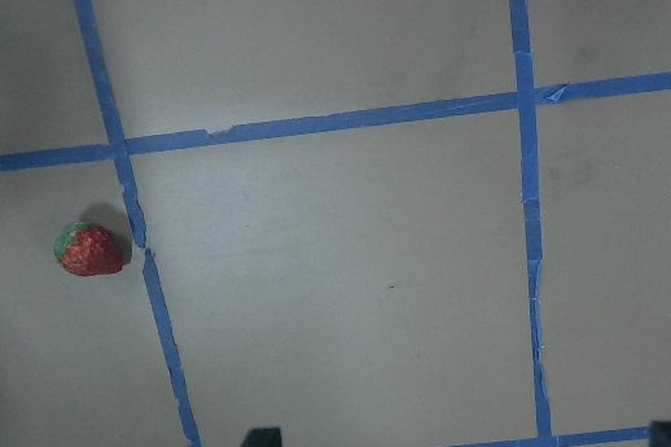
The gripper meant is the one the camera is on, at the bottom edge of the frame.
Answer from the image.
the strawberry from gripper fingertips = 0.28 m
